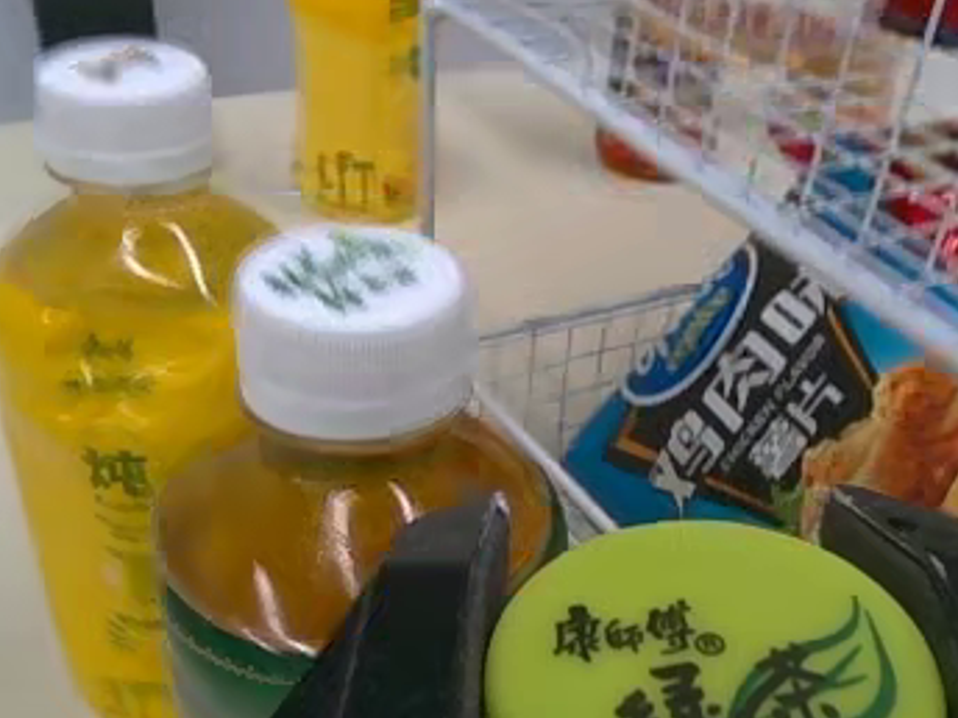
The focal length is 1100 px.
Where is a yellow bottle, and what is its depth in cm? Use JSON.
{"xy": [107, 293], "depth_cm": 20.1}
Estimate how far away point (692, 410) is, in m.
0.278
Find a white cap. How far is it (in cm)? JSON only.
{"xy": [118, 98], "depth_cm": 18.6}
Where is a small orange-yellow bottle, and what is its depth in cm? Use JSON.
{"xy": [719, 708], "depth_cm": 6.9}
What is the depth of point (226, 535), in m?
0.149
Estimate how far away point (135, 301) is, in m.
0.202
